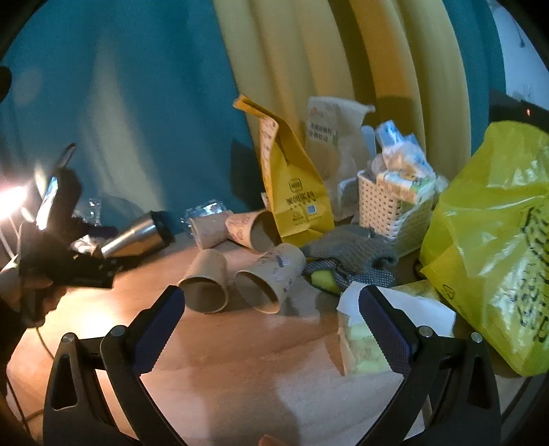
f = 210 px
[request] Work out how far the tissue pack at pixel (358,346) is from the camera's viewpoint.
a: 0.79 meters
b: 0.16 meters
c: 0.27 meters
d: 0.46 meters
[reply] b
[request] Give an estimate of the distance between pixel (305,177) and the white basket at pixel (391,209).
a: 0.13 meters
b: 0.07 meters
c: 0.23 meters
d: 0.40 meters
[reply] a
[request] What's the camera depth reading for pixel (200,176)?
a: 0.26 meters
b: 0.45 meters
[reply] b
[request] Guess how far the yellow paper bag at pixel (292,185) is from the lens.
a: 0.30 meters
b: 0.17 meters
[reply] a
